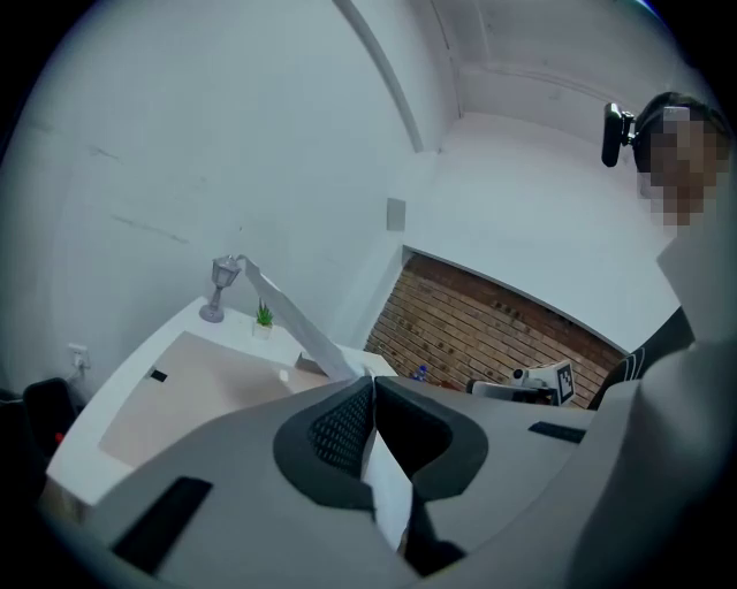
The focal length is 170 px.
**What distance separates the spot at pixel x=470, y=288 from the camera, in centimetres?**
104.2

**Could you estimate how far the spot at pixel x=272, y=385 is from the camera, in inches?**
12.4

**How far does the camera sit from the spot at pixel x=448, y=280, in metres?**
1.118

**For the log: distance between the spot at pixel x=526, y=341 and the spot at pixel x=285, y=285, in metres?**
1.377

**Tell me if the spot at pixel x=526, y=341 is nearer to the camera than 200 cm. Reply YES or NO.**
YES

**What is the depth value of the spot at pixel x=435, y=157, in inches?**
43.7

